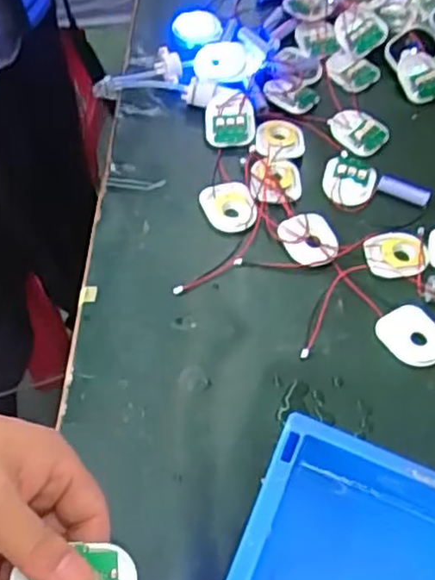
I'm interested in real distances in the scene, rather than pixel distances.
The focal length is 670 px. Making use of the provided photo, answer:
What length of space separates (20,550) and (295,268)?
443 mm

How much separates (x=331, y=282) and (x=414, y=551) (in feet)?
0.837

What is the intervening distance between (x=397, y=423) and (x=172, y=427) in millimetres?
187

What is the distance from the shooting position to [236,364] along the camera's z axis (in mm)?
578

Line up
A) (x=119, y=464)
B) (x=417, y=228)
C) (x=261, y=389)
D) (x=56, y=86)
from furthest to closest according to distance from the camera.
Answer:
(x=56, y=86) > (x=417, y=228) > (x=261, y=389) > (x=119, y=464)

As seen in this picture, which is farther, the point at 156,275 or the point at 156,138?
the point at 156,138

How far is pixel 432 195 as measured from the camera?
68.9cm

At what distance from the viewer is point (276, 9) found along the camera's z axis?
0.831m

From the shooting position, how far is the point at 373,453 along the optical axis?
45.2 cm

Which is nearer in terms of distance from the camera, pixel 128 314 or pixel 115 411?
pixel 115 411

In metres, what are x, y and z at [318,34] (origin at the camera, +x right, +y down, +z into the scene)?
(0.113, -0.290, 0.815)

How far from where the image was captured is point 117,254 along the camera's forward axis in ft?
2.066

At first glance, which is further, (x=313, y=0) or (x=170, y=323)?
(x=313, y=0)

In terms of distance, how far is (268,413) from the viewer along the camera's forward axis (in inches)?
21.86

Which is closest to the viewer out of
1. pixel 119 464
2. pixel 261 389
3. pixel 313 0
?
pixel 119 464

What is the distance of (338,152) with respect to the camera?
0.718m

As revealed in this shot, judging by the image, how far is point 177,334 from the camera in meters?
0.585

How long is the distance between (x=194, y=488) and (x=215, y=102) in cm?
41.2

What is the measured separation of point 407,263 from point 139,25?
427 millimetres

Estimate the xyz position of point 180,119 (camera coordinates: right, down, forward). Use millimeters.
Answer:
(-41, -180, 739)

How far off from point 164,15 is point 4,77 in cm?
20.0

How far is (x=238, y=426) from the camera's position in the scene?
0.545m

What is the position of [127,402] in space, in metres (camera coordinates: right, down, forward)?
(-0.074, 0.092, 0.539)
